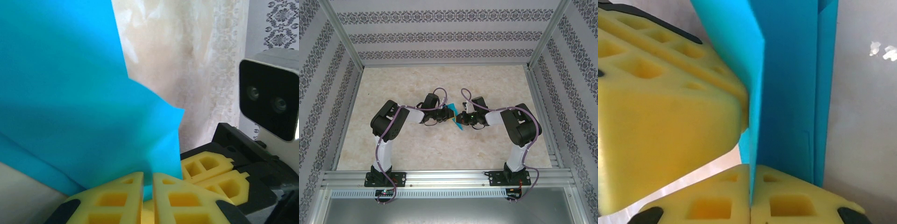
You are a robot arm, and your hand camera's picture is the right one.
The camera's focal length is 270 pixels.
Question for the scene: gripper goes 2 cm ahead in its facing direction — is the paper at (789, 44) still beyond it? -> no
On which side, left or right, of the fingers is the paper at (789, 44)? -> right
